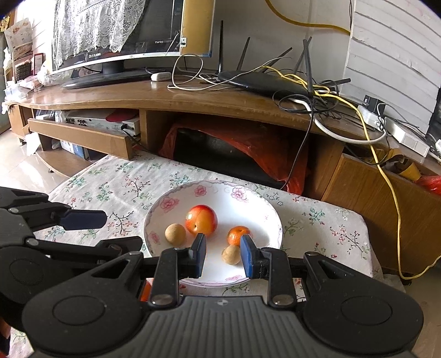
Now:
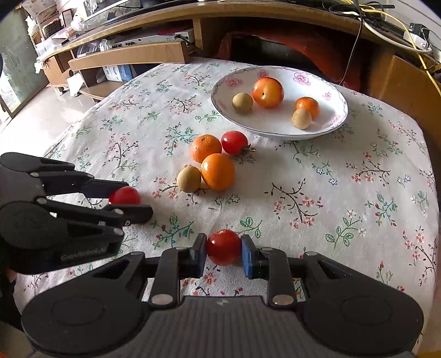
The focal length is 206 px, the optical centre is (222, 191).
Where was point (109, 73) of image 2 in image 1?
[63, 142]
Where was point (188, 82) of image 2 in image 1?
[128, 189]
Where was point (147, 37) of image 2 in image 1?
[97, 119]
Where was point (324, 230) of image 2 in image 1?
out of view
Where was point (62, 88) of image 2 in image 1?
[22, 140]
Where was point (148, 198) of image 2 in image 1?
hidden
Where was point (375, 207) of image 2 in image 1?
hidden
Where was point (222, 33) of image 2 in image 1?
[169, 124]
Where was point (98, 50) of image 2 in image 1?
[53, 118]
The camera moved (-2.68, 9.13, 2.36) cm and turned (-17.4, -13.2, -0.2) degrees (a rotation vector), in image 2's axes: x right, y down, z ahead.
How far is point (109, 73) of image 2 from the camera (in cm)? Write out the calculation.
In image 1: (63, 142)
Lens distortion: too large to triangulate
Estimated depth ≈ 70.3 cm
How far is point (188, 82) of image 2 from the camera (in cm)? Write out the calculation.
In image 1: (128, 189)
Lens distortion: too large to triangulate
Estimated depth ≈ 34.3 cm
